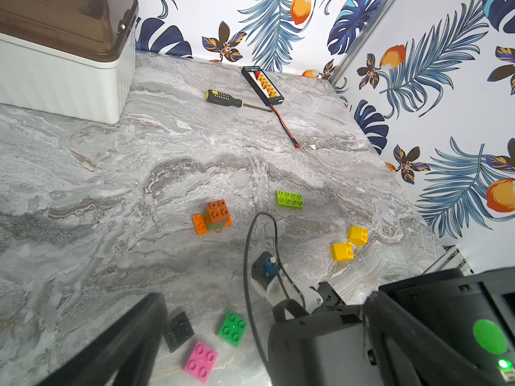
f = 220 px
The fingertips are 270 mm off the table.
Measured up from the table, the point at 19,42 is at 127 mm.
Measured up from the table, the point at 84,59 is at 129 mm.
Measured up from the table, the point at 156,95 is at 0 mm.
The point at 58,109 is 16 mm above the table.
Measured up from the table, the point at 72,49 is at 134 mm.
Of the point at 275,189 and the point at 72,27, the point at 275,189 is lower.
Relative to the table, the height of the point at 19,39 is 130 mm.
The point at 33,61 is 103 mm above the table.
